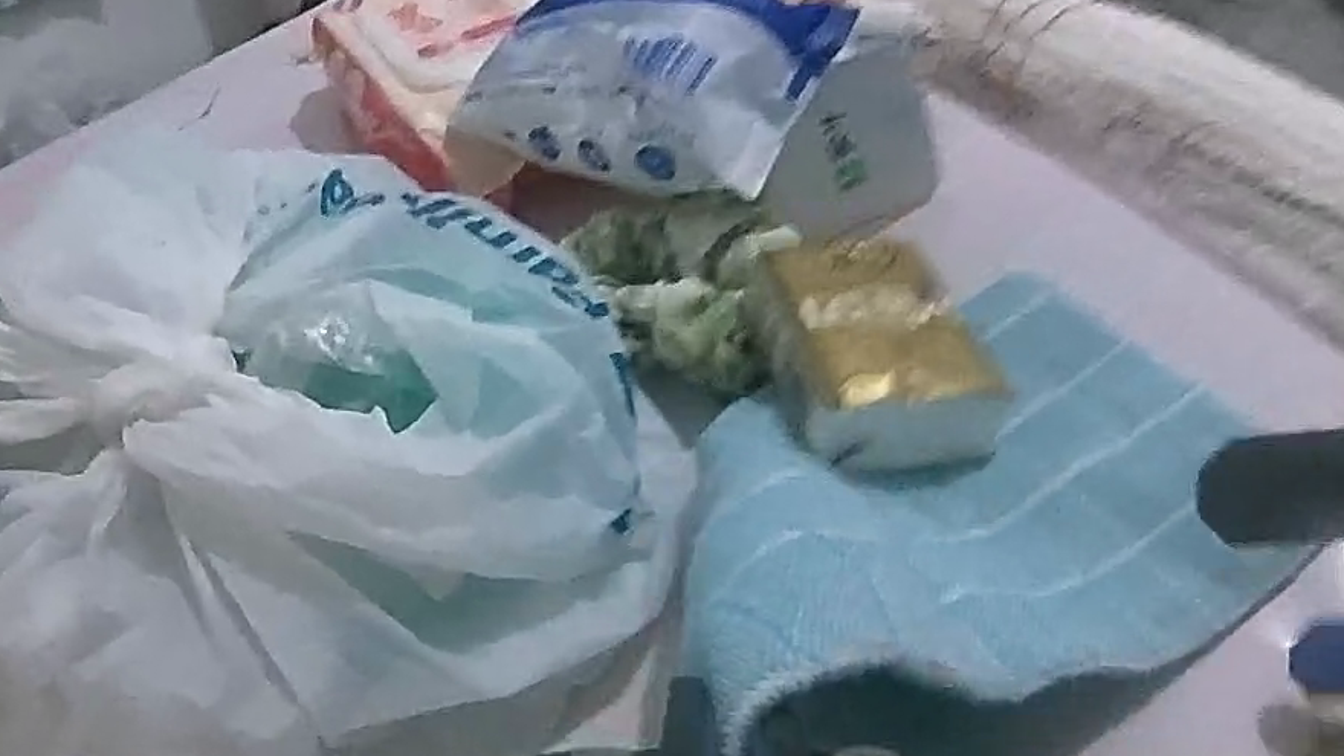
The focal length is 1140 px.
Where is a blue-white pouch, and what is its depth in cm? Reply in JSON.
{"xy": [668, 84], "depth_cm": 34.2}
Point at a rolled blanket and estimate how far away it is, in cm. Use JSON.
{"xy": [1019, 38], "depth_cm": 42.7}
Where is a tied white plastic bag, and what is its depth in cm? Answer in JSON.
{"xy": [286, 466], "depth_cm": 22.6}
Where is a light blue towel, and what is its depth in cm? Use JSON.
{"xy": [958, 527], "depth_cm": 27.6}
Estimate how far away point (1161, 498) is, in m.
0.28
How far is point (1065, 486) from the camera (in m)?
0.29
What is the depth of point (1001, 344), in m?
0.32
